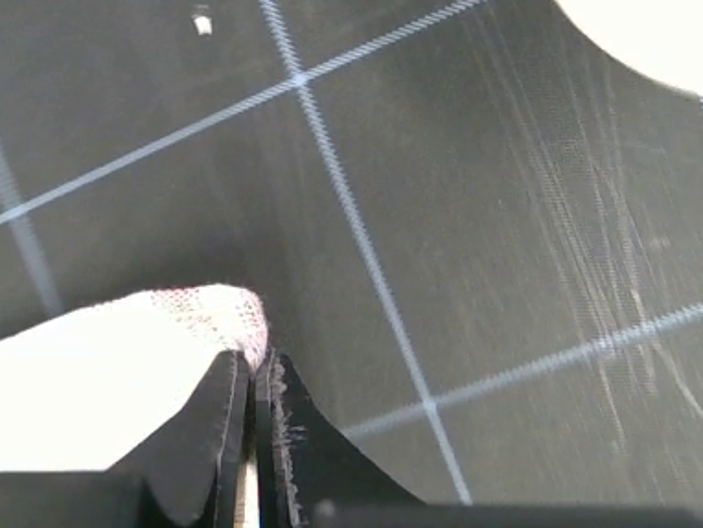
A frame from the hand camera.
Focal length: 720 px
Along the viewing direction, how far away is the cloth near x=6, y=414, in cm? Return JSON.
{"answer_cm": 22.2}
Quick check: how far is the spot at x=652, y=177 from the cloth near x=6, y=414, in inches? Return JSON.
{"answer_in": 8.3}
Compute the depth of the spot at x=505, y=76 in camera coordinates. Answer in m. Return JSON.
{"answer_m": 0.219}
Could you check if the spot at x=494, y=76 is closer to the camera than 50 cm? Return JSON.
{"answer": true}
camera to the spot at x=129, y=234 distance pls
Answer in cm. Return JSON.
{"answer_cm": 23.0}
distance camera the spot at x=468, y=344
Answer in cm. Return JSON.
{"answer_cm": 22.5}
